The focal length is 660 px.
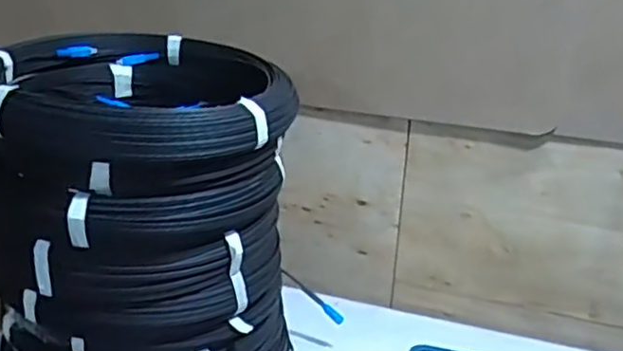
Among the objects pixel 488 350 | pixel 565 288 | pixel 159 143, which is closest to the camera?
pixel 159 143

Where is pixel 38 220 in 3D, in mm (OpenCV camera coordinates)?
(-232, 38, 567)

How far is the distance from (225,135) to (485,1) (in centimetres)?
44.9

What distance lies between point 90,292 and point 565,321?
27.38 inches

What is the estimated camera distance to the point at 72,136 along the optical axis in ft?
1.756

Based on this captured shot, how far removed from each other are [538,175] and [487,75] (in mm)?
161

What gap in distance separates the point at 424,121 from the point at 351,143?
116 mm

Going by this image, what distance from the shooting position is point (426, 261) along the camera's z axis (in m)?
1.014

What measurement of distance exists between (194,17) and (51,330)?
0.550 metres

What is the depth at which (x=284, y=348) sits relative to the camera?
0.781m

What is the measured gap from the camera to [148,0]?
1.011 m

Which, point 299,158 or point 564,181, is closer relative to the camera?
point 564,181

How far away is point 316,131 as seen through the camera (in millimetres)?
1000

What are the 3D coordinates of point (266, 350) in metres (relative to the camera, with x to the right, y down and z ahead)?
(-0.048, 0.191, 0.725)

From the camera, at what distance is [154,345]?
62.6 cm

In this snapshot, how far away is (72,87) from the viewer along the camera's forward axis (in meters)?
0.749

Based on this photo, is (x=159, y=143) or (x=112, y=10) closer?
(x=159, y=143)

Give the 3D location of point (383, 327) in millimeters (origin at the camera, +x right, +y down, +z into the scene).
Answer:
(95, 201, 876)

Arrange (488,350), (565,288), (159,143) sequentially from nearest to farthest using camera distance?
(159,143) → (488,350) → (565,288)

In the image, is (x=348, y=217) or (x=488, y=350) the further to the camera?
(x=348, y=217)

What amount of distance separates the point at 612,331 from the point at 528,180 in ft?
0.834

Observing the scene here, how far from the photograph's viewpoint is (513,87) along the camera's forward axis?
882mm

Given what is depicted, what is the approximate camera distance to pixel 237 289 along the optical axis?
647 millimetres
